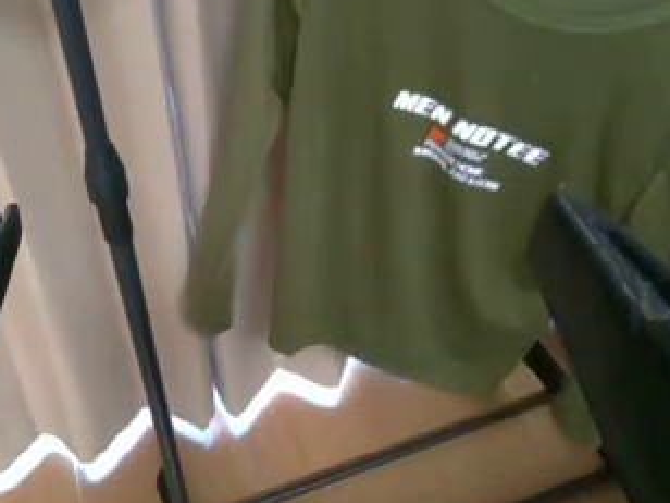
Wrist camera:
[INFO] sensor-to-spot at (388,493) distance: 46.1 inches
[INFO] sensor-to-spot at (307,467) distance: 46.0 inches
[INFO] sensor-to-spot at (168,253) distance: 34.8 inches
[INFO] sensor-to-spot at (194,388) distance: 42.8 inches
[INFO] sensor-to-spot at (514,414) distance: 50.3 inches
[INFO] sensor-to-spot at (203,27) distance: 27.7 inches
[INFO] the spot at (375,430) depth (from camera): 48.1 inches
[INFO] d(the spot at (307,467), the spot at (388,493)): 5.3 inches
